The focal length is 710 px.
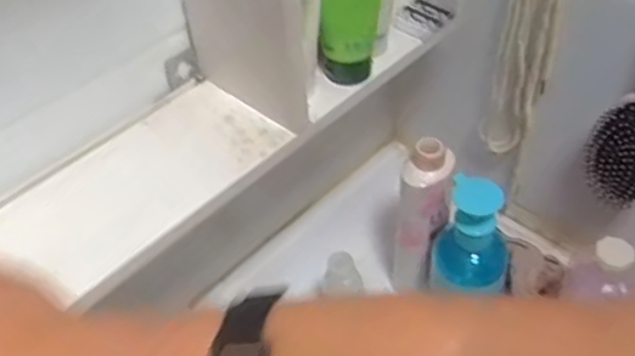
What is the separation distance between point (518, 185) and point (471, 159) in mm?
72

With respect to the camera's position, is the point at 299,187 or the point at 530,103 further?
the point at 299,187

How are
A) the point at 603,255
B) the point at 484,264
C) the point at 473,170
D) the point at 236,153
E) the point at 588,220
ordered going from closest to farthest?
the point at 236,153 → the point at 603,255 → the point at 484,264 → the point at 588,220 → the point at 473,170

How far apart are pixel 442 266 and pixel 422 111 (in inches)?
8.44

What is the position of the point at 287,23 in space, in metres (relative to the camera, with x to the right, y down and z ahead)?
(-0.019, -0.100, 0.456)

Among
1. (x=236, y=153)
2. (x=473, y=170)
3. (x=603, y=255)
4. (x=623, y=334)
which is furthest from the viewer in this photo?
(x=473, y=170)

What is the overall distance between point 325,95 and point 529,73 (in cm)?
21.9

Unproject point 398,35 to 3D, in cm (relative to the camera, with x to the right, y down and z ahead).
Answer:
(6.9, -12.1, 59.6)

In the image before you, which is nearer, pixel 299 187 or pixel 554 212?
pixel 554 212

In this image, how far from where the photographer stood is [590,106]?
650 mm

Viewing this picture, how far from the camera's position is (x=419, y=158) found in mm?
663

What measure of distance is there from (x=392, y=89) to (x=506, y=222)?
0.204 m

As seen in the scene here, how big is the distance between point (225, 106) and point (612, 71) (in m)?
0.340

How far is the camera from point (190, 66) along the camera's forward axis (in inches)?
22.41

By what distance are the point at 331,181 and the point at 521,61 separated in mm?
306

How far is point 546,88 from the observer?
2.170 feet

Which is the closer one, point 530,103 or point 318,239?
point 530,103

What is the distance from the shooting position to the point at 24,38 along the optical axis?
0.639 m

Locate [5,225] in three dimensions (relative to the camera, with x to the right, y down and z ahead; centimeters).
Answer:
(-21.6, 3.3, 50.9)

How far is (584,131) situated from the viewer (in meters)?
0.674

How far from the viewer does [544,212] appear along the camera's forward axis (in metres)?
0.781

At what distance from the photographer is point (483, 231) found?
618 mm

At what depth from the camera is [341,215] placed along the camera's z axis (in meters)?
0.828
